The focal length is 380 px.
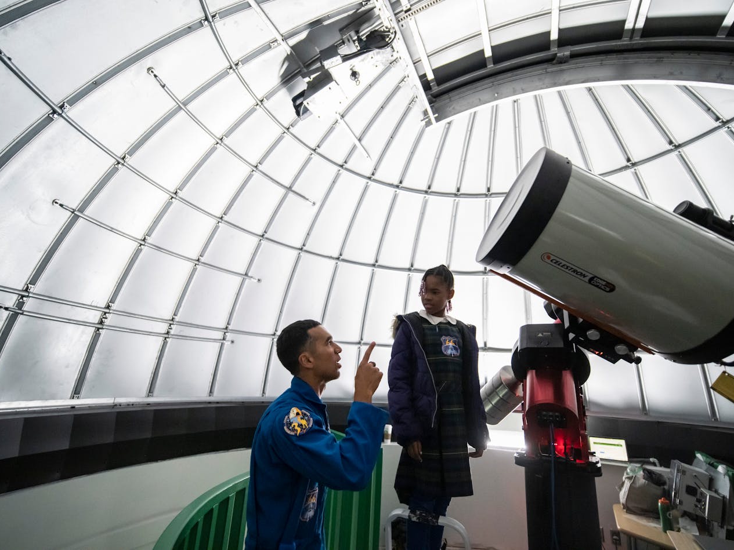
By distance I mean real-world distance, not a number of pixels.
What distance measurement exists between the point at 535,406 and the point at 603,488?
492cm

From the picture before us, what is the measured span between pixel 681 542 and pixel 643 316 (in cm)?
204

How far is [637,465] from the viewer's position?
18.9 ft

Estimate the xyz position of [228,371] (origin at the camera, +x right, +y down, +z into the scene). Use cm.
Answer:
(-317, 222, 896)

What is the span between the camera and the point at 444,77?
7.09 m

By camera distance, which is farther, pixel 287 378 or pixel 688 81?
pixel 287 378

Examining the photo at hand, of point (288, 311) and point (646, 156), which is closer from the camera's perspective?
point (646, 156)

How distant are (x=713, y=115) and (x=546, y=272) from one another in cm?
643

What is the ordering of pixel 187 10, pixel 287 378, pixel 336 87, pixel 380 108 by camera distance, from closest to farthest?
pixel 187 10
pixel 336 87
pixel 380 108
pixel 287 378

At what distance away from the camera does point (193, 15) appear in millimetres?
5642

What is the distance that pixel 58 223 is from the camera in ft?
20.9

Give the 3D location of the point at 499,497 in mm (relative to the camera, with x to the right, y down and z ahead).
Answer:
(2216, 3699, 6308)

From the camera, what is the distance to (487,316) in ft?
31.3

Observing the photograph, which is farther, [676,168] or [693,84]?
[676,168]

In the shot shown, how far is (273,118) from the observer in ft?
24.2

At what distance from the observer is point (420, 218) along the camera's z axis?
9463mm

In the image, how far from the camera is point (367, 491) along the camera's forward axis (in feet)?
12.5

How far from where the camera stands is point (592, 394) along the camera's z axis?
8.56 m

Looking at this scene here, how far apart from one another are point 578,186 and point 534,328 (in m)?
1.24

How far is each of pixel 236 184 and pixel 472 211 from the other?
544 centimetres

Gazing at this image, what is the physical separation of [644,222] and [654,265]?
1.01ft

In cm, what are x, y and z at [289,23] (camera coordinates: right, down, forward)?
(-122, -401, 616)

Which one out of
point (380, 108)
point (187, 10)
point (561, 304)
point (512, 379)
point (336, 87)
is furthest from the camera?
point (380, 108)
